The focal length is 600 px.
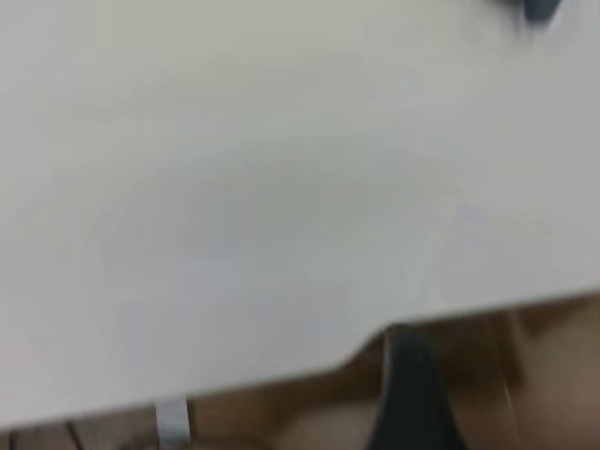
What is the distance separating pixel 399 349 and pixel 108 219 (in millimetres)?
401

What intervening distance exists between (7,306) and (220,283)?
0.524ft

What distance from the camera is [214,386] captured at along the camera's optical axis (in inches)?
17.27

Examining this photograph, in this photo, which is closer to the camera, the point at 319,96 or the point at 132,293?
the point at 132,293

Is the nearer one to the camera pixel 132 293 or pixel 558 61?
pixel 132 293

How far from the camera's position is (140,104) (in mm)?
506

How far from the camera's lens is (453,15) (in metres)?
0.534

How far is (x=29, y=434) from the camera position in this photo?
43.5 cm

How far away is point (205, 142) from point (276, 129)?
60 millimetres

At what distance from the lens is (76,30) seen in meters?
0.526

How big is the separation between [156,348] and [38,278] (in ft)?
0.351

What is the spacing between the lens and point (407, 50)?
1.718ft

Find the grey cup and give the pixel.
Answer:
(540, 1)

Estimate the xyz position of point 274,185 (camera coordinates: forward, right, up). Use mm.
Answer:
(486, -21, 32)

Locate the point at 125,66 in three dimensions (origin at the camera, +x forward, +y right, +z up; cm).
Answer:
(51.6, -14.9, 13.5)

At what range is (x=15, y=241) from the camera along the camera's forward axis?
47.1 centimetres

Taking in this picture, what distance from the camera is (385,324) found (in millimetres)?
453
